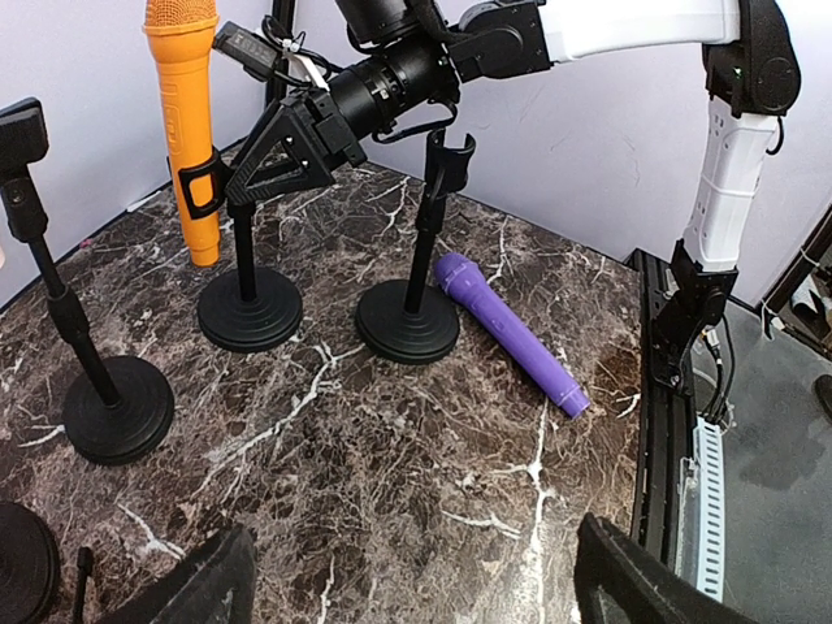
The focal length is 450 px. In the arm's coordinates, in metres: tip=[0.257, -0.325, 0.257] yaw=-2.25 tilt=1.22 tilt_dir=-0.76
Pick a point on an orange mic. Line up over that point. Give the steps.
Orange mic: at (180, 26)
Where the gripper would land: below the picture
Gap right in the picture ≈ -0.146 m
Gap up in the picture ≈ 0.234 m
Picture right, in the arm's axes = (cos(yaw), sin(yaw)) = (cos(-2.25), sin(-2.25)) = (-0.628, -0.778)
Picture up, in the arm's axes = (-sin(yaw), cos(yaw)) = (0.778, -0.628)
Move = gap right × picture right + gap up × picture up = -0.146 × (-0.628, -0.778) + 0.234 × (0.778, -0.628) = (0.274, -0.033) m
Goal = tip + move = (0.257, -0.325) + (0.274, -0.033) = (0.531, -0.358) m
Distance to move = √(0.274² + (-0.033)²) = 0.276 m
Already lined up (within 0.02 m)? 0.276 ≥ 0.02, so no
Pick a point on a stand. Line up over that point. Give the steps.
Stand: at (406, 319)
Where the gripper would land: below the picture
Gap right in the picture ≈ 0.039 m
Gap up in the picture ≈ 0.295 m
Picture right, in the arm's axes = (cos(yaw), sin(yaw)) = (cos(-2.25), sin(-2.25)) = (-0.628, -0.778)
Picture up, in the arm's axes = (-sin(yaw), cos(yaw)) = (0.778, -0.628)
Move = gap right × picture right + gap up × picture up = 0.039 × (-0.628, -0.778) + 0.295 × (0.778, -0.628) = (0.205, -0.216) m
Goal = tip + move = (0.257, -0.325) + (0.205, -0.216) = (0.462, -0.541) m
Distance to move = √(0.205² + (-0.216)²) = 0.298 m
Already lined up (within 0.02 m)? 0.298 ≥ 0.02, so no
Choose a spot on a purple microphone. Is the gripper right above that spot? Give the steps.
Purple microphone: at (460, 278)
Where the gripper would land: below the picture
Gap right in the picture ≈ 0.098 m
Gap up in the picture ≈ 0.350 m
Picture right, in the arm's axes = (cos(yaw), sin(yaw)) = (cos(-2.25), sin(-2.25)) = (-0.628, -0.778)
Picture up, in the arm's axes = (-sin(yaw), cos(yaw)) = (0.778, -0.628)
Move = gap right × picture right + gap up × picture up = 0.098 × (-0.628, -0.778) + 0.350 × (0.778, -0.628) = (0.211, -0.296) m
Goal = tip + move = (0.257, -0.325) + (0.211, -0.296) = (0.468, -0.621) m
Distance to move = √(0.211² + (-0.296)²) = 0.364 m
Lined up (within 0.02 m)? 0.364 ≥ 0.02, so no
